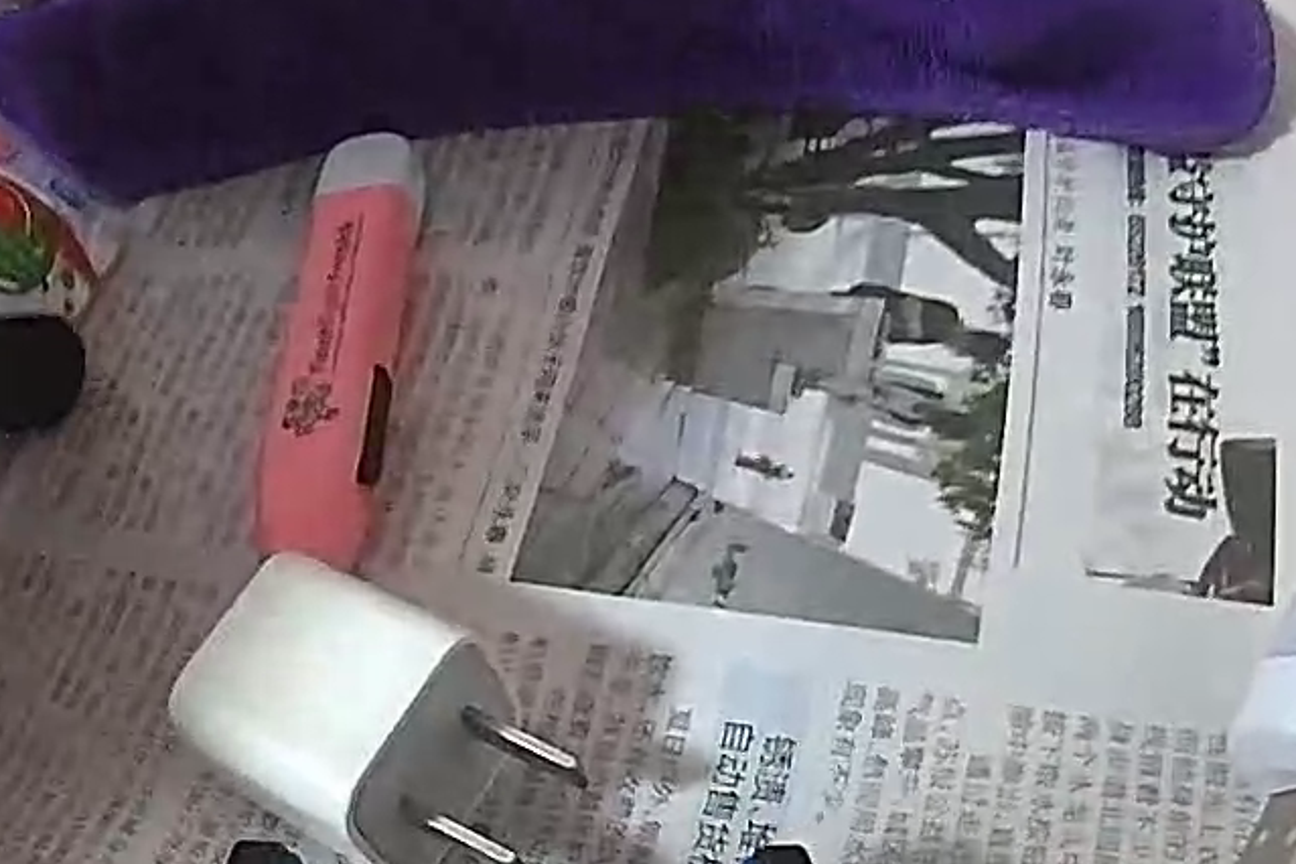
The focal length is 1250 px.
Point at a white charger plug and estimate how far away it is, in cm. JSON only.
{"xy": [341, 704], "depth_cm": 13.1}
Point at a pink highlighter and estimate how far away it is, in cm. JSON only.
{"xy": [329, 402], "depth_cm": 17.0}
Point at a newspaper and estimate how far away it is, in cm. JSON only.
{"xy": [871, 485], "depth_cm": 15.1}
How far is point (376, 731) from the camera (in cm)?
12.8
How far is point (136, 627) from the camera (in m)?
0.176
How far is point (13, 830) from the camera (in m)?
0.162
